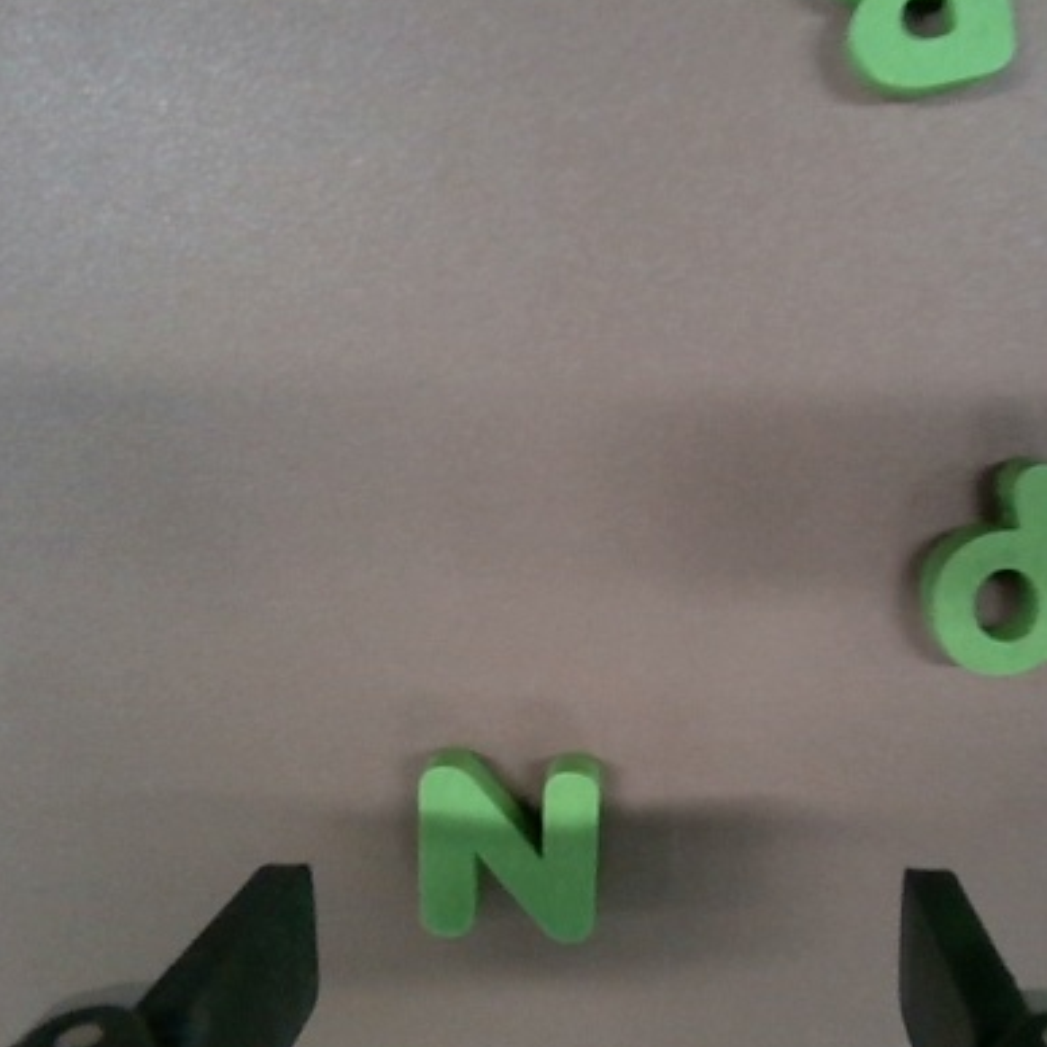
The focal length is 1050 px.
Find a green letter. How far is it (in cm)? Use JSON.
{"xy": [476, 824], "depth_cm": 17.1}
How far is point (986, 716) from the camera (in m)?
0.176
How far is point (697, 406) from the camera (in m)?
0.164
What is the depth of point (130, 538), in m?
0.168
